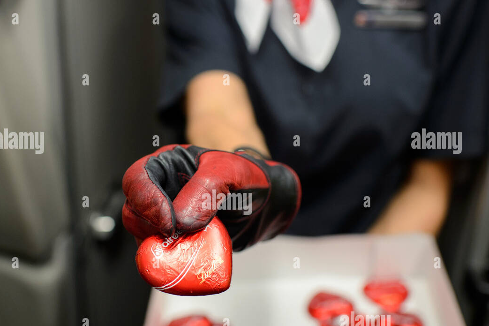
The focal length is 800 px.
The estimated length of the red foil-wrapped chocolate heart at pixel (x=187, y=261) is 54 millimeters.
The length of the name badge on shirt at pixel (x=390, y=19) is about 66 millimeters.
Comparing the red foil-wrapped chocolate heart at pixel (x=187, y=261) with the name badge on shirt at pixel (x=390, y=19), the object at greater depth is the name badge on shirt.
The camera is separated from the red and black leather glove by 468 millimeters.
